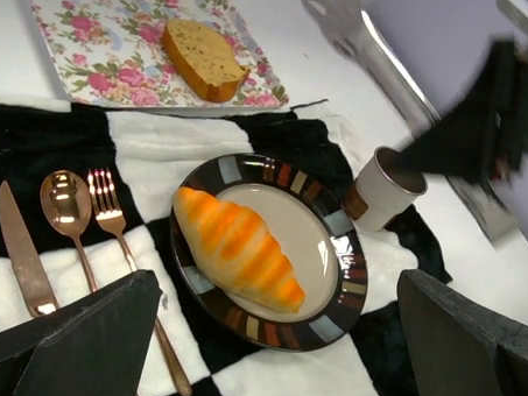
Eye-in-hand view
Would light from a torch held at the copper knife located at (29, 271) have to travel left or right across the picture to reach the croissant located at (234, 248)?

right

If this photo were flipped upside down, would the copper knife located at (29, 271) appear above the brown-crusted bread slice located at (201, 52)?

yes

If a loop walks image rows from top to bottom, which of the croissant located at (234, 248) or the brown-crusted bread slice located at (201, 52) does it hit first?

the brown-crusted bread slice

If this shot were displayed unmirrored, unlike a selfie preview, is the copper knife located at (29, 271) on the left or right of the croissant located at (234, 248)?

left

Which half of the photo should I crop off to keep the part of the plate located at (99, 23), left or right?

right

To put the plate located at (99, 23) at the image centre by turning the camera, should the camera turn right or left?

left

